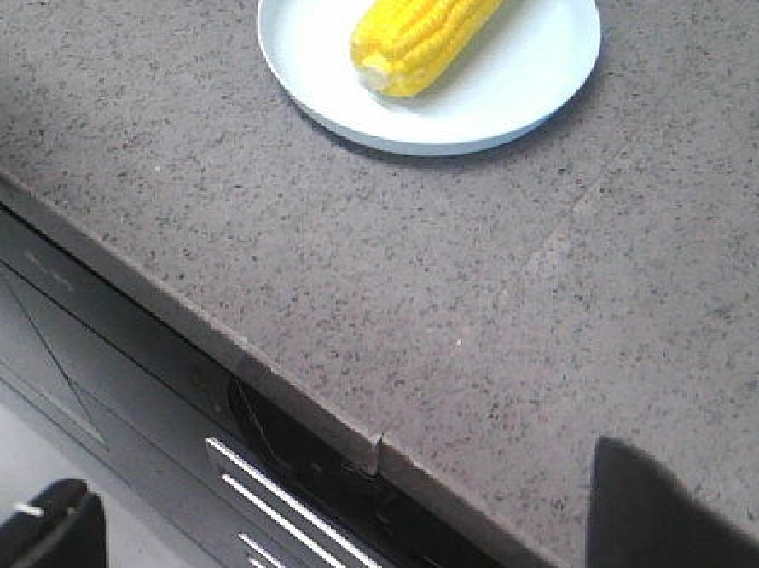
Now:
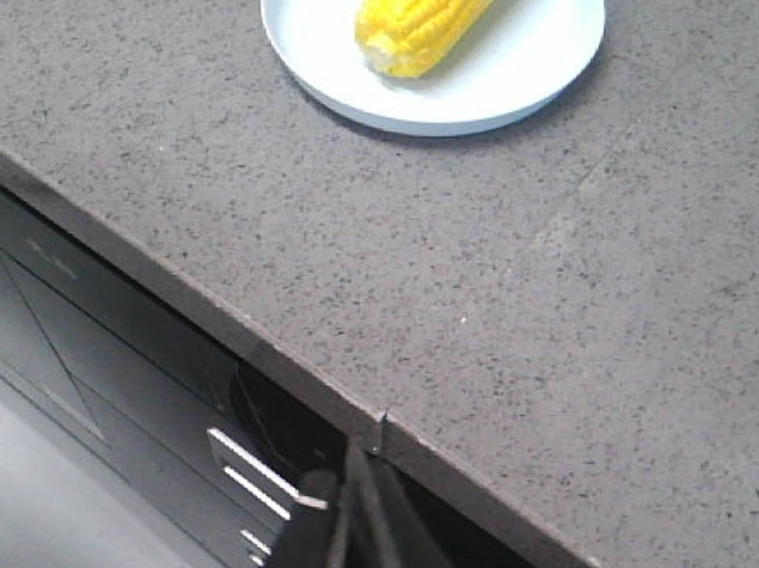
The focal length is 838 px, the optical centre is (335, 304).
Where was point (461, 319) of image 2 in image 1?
[456, 342]
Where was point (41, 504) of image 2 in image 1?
hidden
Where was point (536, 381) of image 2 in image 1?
[531, 404]
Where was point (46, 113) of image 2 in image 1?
[43, 132]
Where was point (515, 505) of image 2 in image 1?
[510, 530]
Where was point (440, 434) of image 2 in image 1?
[436, 457]
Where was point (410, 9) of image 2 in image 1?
[405, 30]
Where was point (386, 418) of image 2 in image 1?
[382, 441]
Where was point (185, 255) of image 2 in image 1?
[181, 276]
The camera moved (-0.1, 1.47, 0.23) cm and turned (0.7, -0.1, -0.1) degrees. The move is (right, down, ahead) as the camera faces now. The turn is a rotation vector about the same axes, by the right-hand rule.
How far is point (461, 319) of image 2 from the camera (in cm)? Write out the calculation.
In image 1: (456, 342)
Lens distortion: small
With the camera's turn undone = (456, 342) rotated by (-0.7, 0.1, 0.1) degrees = (457, 352)
Shift in y = 352 - 319 = 33 px
Pixels from centre = 352 - 304 = 48 px
Depth = (focal length * move down - pixels from centre * move ahead) / shift = (838 * 1.47 - 48 * 0.23) / 33 = (1231.86 - 11.04) / 33 = 1220.82 / 33 = 37.0 cm
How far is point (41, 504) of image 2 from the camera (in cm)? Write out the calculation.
In image 1: hidden, so can't triangulate
Depth by eye ≈ 116.7 cm
